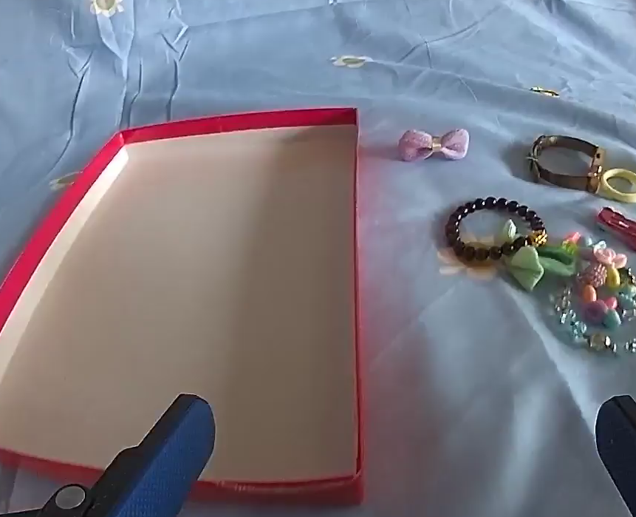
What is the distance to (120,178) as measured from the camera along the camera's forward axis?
1.164 feet

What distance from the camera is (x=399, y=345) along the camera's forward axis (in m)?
0.200

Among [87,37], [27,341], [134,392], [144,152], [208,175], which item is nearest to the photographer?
[134,392]

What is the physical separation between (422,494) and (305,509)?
0.043 metres

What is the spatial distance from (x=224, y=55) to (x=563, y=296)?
0.452 meters

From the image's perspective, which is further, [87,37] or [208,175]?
[87,37]

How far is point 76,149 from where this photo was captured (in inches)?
16.96

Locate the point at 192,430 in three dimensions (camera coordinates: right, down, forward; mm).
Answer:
(-31, 39, 99)

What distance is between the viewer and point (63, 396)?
0.654 ft

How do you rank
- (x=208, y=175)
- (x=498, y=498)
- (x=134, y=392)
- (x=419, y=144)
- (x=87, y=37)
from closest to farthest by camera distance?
1. (x=498, y=498)
2. (x=134, y=392)
3. (x=419, y=144)
4. (x=208, y=175)
5. (x=87, y=37)

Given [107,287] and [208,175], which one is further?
[208,175]

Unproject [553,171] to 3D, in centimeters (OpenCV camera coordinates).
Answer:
(17.1, -6.6, 29.9)

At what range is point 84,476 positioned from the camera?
0.490 feet

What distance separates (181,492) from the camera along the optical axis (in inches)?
3.50

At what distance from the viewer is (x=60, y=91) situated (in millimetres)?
472

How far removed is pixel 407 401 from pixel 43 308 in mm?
226

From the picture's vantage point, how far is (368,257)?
0.823ft

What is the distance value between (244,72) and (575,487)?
18.59 inches

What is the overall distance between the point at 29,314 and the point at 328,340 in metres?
0.192

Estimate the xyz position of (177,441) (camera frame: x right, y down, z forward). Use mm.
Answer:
(-32, 39, 92)

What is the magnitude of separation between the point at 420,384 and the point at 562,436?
0.206 ft

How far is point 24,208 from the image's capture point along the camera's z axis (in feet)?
1.073

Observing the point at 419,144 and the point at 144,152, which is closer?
the point at 419,144
